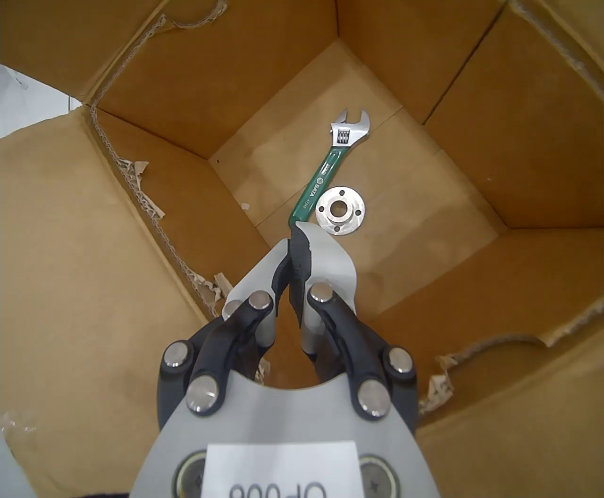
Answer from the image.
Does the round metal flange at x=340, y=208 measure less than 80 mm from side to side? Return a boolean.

true

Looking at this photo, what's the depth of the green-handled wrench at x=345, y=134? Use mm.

249 mm

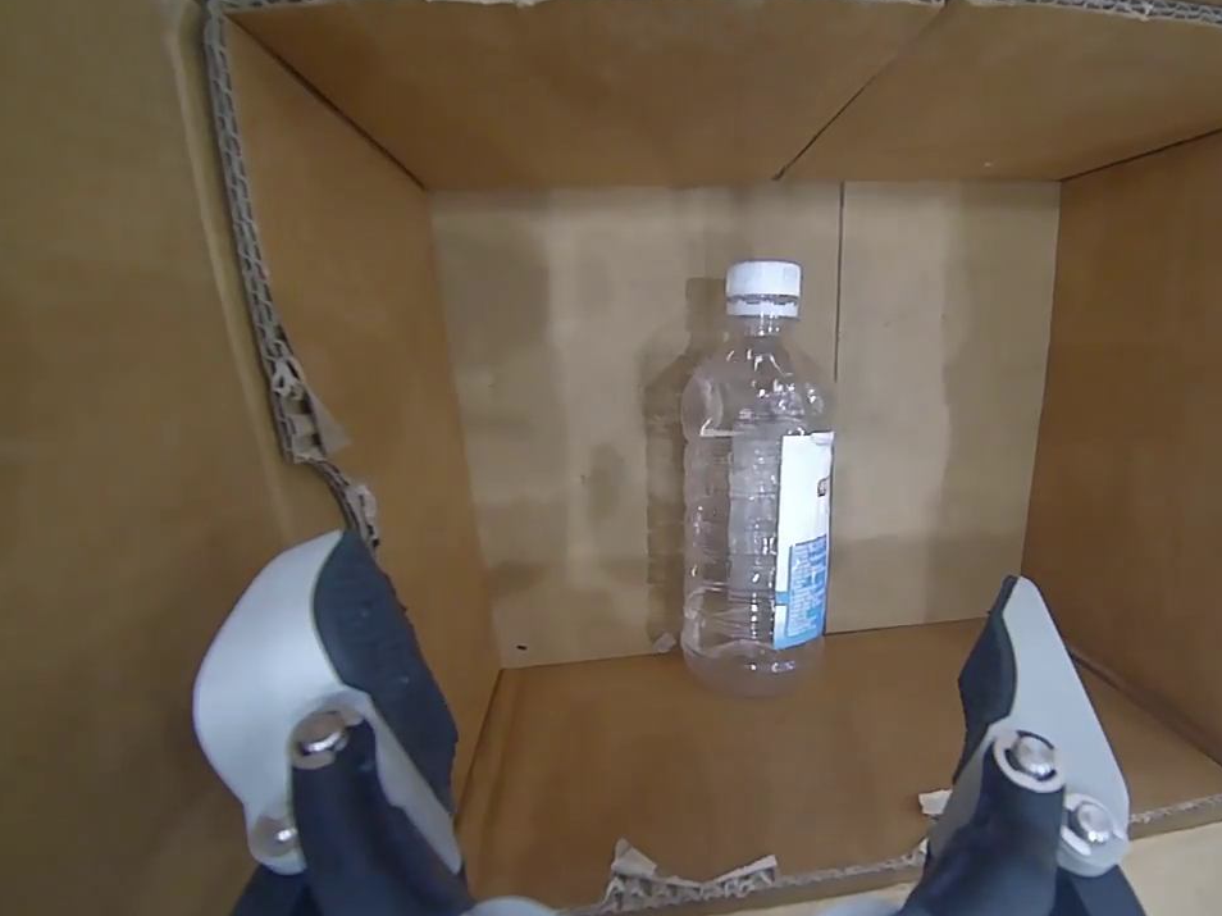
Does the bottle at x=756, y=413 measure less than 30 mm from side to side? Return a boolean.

false

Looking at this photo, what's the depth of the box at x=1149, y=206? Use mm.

233 mm

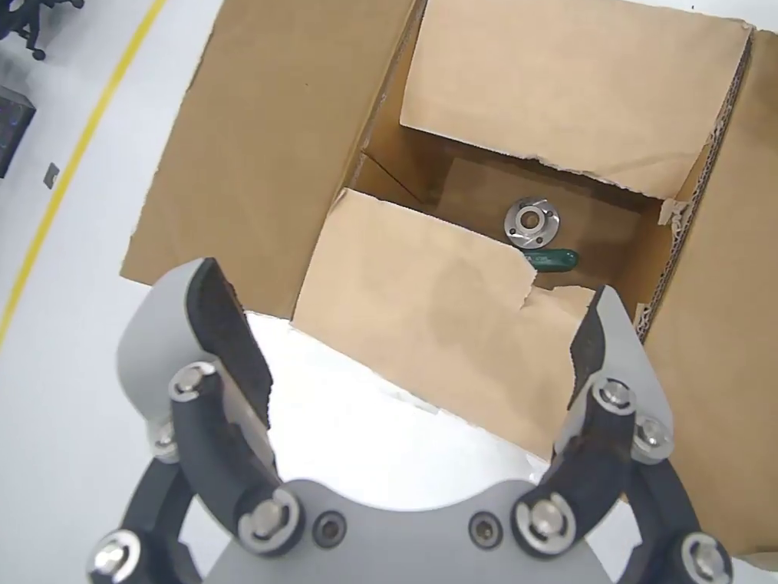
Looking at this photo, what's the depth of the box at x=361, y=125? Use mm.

293 mm

